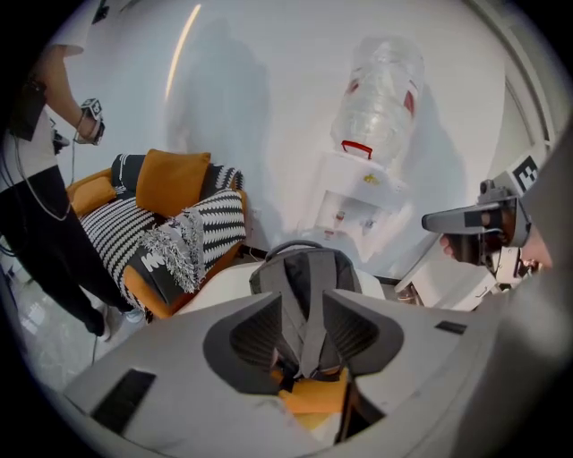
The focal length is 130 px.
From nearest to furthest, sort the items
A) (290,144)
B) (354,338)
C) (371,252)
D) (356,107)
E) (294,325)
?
(354,338) → (294,325) → (356,107) → (371,252) → (290,144)

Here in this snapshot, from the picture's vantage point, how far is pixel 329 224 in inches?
17.94

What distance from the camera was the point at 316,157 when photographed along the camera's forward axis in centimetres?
60.8

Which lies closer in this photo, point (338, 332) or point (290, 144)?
point (338, 332)

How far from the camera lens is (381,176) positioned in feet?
1.09

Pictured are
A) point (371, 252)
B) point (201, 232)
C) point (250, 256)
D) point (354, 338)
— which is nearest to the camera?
point (354, 338)

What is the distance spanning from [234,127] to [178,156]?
0.33 metres

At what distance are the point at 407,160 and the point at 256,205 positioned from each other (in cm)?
88.0

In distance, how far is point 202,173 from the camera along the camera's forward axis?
1.854ft

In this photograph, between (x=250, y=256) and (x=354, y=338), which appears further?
(x=250, y=256)

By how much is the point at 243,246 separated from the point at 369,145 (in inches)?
37.40

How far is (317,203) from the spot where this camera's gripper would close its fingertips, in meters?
0.33

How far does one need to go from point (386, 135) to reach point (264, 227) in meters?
0.77

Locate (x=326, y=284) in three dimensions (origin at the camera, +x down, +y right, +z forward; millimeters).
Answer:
(134, 74, 286)

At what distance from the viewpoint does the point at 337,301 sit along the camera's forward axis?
0.09m

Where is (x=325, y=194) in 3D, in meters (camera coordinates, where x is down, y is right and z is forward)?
(-0.092, 0.095, 0.394)

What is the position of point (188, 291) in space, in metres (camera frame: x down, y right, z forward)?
(0.204, -0.324, 0.328)

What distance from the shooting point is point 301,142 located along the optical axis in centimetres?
58.2

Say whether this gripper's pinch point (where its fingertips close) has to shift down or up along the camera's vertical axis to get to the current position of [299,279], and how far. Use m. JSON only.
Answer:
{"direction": "down", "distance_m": 0.087}

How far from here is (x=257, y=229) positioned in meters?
0.87

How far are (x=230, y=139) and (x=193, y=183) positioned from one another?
29.7 centimetres

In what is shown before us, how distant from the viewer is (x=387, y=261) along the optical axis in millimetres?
899

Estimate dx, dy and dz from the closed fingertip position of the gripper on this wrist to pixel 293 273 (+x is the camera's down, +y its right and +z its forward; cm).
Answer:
(7.1, -0.9, 22.6)

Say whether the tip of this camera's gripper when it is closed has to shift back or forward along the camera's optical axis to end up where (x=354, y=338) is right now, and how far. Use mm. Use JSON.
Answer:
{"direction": "back", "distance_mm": 43}

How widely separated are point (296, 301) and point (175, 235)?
1.219 ft

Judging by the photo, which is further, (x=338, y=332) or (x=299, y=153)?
(x=299, y=153)

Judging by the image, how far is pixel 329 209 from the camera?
1.383 ft
